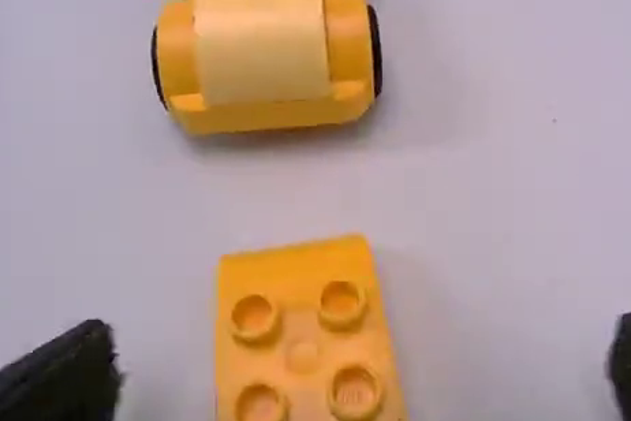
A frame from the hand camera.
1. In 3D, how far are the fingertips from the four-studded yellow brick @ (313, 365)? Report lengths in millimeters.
about 10 millimeters
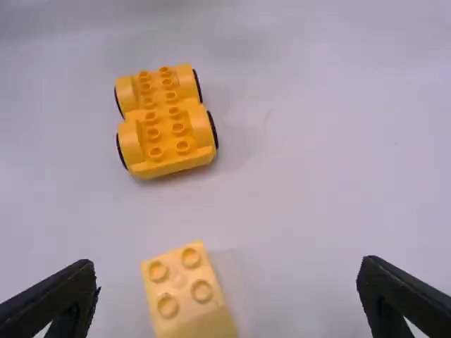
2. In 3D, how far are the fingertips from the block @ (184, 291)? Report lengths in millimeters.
about 37 millimeters
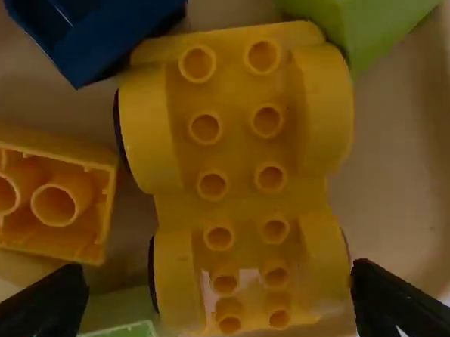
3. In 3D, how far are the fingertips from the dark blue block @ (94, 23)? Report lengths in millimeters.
about 78 millimeters
